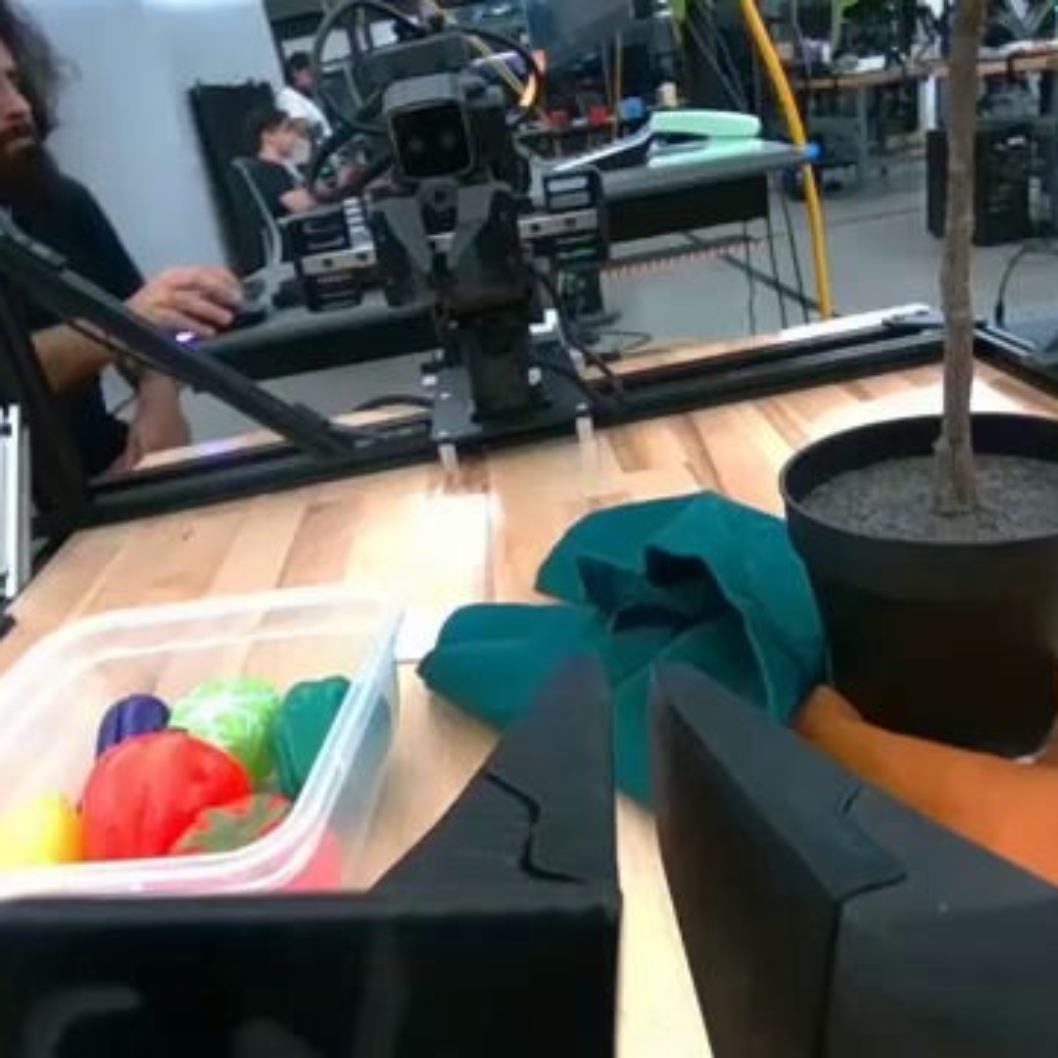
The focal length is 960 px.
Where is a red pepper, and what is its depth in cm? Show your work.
Position in the image: (166, 777)
Edge pixels: (85, 839), (214, 747)
Size in pixels = √((214 - 85)² + (839 - 747)²) = 158 px
Actual size ≈ 5.3 cm
Distance from the camera = focal length × actual size / size in pixels = 960 × 5.3 / 158 = 32.2 cm
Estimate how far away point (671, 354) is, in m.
0.857
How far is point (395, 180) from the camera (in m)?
0.547
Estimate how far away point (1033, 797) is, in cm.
28.1
